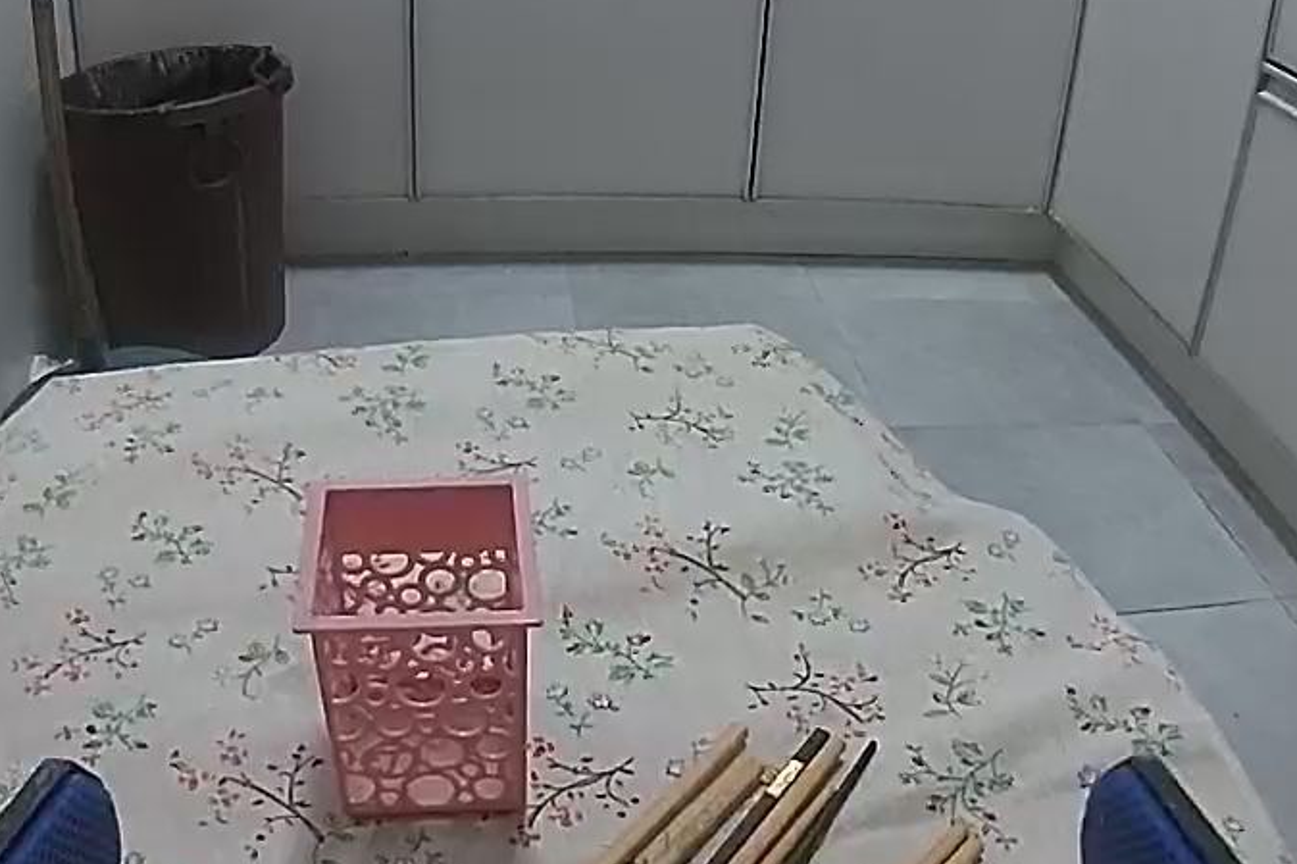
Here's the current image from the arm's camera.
**For someone behind the camera facing the same way, is the dark waste bin located at (176, 145) on their left-hand side?**
yes

**Turning the camera which way, left or right, would fail to move the dark waste bin located at (176, 145) toward the centre of the frame?**
right

**Is the pink perforated plastic holder located at (420, 711) closer to the image's left edge than to its right edge?**
yes

